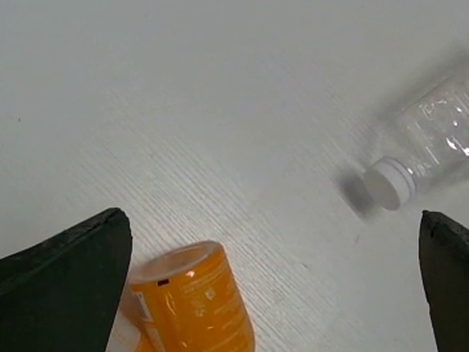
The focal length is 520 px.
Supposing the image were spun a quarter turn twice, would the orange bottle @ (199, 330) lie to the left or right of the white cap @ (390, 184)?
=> Right
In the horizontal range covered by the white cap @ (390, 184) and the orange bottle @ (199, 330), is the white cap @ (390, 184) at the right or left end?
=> Right
